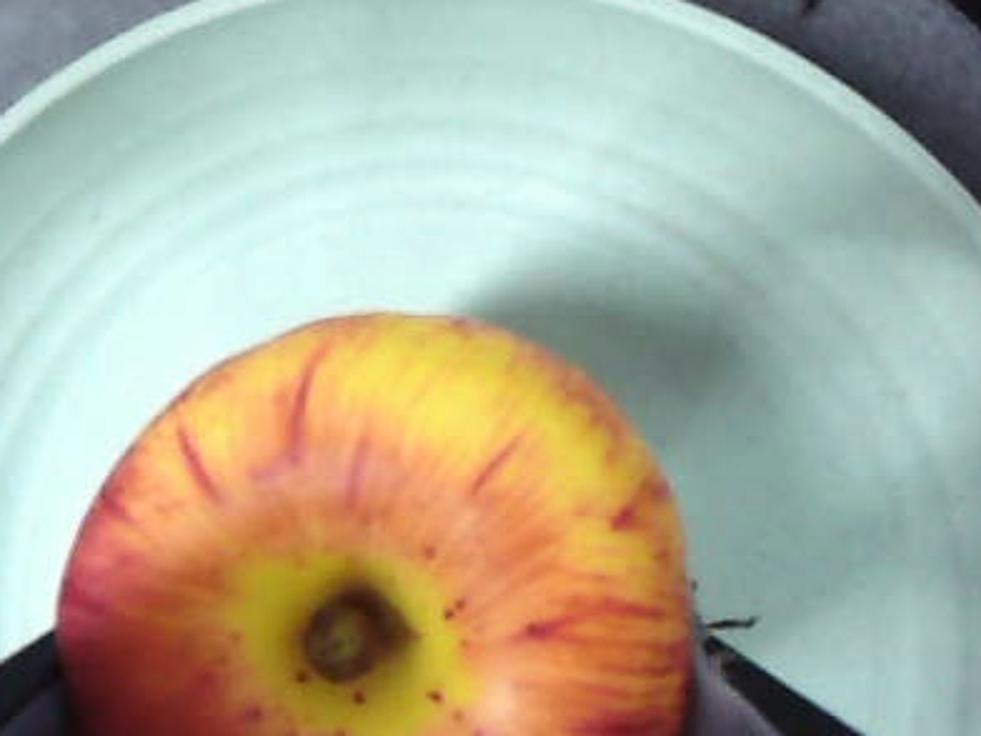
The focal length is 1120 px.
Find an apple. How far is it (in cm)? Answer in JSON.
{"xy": [374, 637], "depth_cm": 11.1}
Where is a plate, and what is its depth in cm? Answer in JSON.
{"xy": [556, 153], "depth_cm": 17.6}
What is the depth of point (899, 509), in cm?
16.9
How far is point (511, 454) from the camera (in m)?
0.11
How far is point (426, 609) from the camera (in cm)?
10.9
